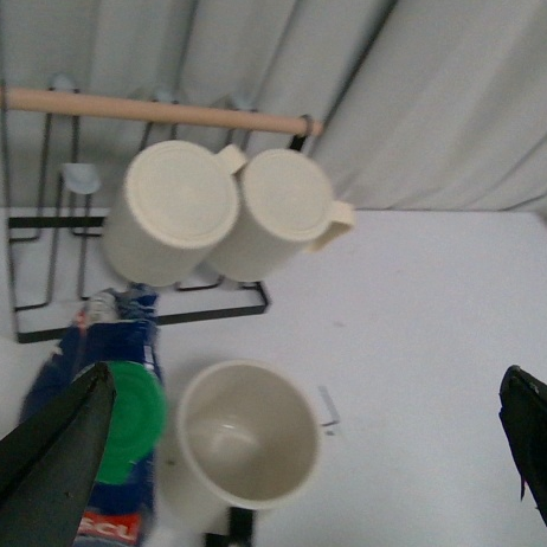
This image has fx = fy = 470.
you're the gripper. is the cup at 246,435 less than 5 inches from your fingertips? (Y/N)
Answer:
N
